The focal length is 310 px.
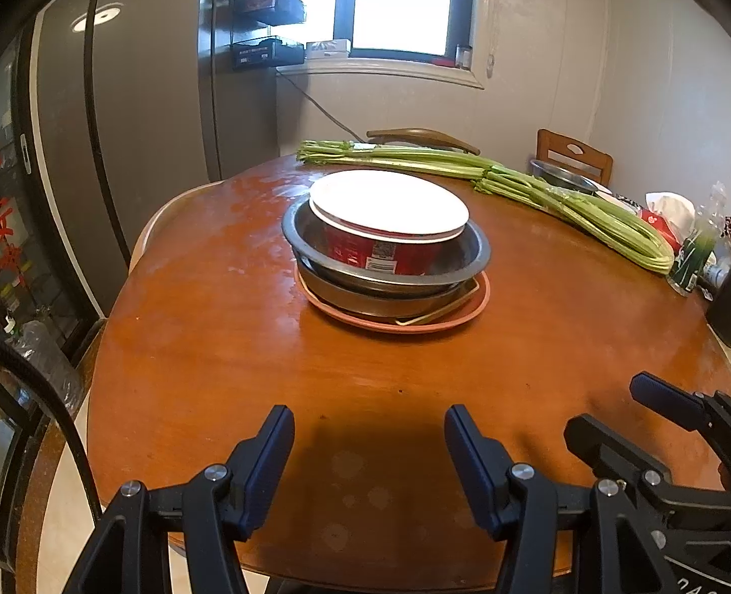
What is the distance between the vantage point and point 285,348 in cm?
21.2

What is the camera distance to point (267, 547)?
109mm

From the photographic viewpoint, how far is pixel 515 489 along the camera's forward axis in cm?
6.4

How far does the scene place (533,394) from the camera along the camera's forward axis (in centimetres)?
18.9

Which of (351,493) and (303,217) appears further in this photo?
(303,217)

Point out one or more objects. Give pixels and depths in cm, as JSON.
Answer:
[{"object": "pink plate", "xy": [470, 313], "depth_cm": 21.1}, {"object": "table", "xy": [213, 342], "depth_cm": 21.2}, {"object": "red paper bowl", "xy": [375, 248], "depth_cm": 17.7}]

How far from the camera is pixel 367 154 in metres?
0.564

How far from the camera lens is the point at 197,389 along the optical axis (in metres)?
0.179

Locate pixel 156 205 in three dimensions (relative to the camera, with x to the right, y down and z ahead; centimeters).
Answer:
(-69.3, -32.5, 83.3)

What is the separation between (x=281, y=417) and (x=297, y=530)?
2.89 inches

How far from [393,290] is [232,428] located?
0.127 metres

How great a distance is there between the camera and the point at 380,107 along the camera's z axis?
3.987ft

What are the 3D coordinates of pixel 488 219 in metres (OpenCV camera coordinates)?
(0.179, -0.118, 0.421)

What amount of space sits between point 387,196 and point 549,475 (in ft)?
0.699

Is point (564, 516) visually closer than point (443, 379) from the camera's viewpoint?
Yes

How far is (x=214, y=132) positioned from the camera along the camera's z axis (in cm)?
75.7

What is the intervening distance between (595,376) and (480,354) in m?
0.112

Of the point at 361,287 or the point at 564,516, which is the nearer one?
the point at 564,516
